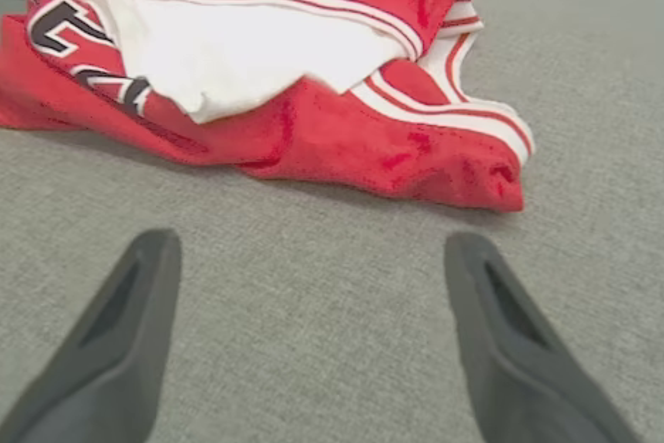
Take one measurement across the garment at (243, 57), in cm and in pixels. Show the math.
Real size ≈ 19.6 cm
Endpoints: (21, 15), (512, 108)
Apparent size = √((512 - 21)² + (108 - 15)²) = 500 px
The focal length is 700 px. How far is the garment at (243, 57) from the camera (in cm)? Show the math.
Distance = focal length · real size / apparent size = 700 · 19.6 / 500 = 27.4 cm
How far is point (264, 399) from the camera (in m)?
0.191
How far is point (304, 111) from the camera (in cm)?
25.8
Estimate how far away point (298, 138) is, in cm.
25.0
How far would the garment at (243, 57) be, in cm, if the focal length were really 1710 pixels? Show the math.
Distance = focal length · real size / apparent size = 1710 · 19.6 / 500 = 67.0 cm
